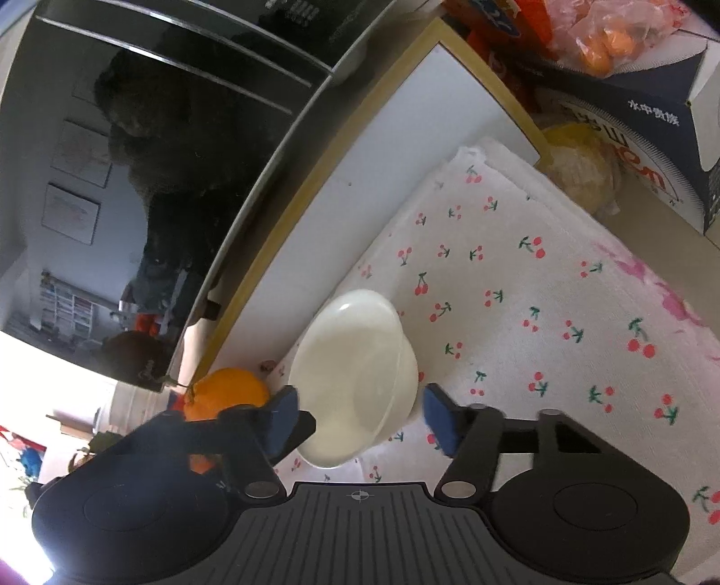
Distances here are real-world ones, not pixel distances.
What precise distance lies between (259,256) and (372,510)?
0.946 ft

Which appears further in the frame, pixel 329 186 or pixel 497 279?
pixel 329 186

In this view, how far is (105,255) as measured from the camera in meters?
0.219

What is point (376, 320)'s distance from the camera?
21.6 cm

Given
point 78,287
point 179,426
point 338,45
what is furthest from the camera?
point 78,287

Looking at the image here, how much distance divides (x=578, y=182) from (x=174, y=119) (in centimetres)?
46.8

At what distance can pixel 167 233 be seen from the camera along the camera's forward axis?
225mm

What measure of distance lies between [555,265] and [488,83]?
0.633ft

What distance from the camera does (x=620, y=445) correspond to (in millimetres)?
101

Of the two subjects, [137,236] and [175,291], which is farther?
[175,291]

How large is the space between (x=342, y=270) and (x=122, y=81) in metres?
0.264

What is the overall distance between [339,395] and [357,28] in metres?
0.254

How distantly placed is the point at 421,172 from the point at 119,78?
25.8cm

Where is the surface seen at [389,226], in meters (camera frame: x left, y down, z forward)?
(-0.024, -0.074, 0.288)

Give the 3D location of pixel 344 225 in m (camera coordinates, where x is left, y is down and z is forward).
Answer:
(0.015, -0.079, 0.303)

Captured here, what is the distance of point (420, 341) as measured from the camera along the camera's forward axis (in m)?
0.223

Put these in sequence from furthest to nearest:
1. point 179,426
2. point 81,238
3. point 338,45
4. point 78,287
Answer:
point 78,287 > point 81,238 > point 338,45 > point 179,426

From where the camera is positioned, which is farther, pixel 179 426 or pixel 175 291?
pixel 175 291

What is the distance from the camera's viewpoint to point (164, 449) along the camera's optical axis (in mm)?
64

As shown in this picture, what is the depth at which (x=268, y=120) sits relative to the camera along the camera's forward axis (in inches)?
7.40

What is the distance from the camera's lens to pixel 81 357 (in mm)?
275

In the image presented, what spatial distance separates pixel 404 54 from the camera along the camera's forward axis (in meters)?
0.206

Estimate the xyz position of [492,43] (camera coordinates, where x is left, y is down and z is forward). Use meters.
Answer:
(-0.201, -0.411, 0.363)
